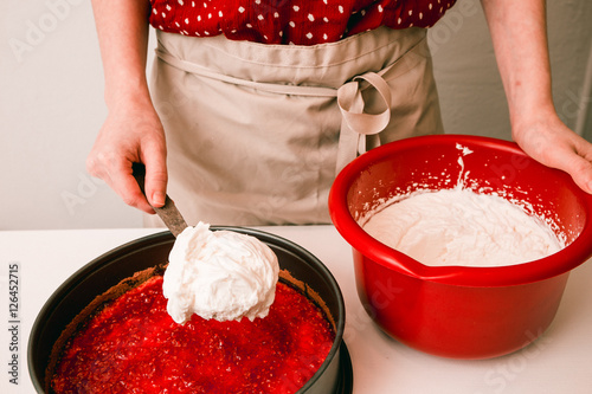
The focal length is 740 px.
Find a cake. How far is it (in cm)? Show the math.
Position in the image: (191, 347)
Opposite edges: (53, 349), (333, 340)
Apparent size = sqrt((333 - 53)**2 + (349 - 340)**2) = 280 px
Physical size ~ 24.8 cm
Distance from the camera = focal length * physical size / apparent size = 740 * 24.8 / 280 = 65.5 cm
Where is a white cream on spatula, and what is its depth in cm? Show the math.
Position in the image: (219, 276)
Opposite edges: (165, 275), (277, 277)
Apparent size = sqrt((277 - 165)**2 + (277 - 275)**2) = 112 px
Physical size ~ 9.4 cm
Distance from the camera = focal length * physical size / apparent size = 740 * 9.4 / 112 = 62.1 cm
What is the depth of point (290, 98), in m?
0.80
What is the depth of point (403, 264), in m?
0.58
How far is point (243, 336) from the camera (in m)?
0.66
